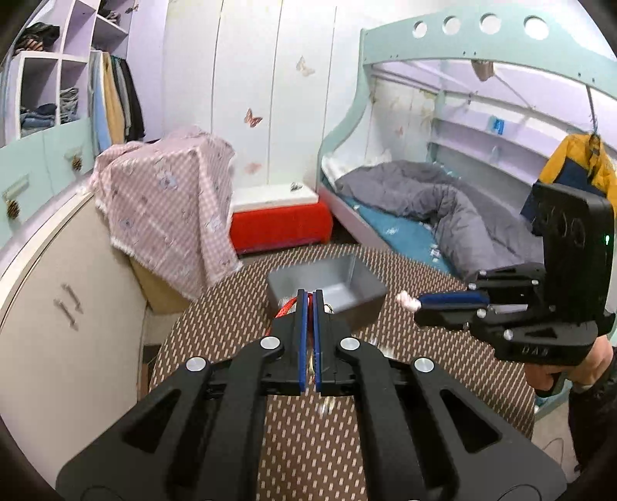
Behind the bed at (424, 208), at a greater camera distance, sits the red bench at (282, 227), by 322 millimetres.
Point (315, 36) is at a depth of 1189 millimetres.
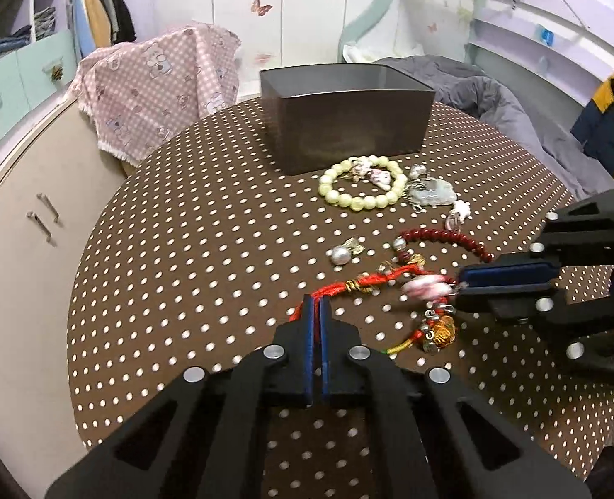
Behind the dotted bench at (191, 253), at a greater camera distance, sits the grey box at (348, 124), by 23 millimetres.
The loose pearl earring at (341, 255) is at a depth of 145 millimetres.
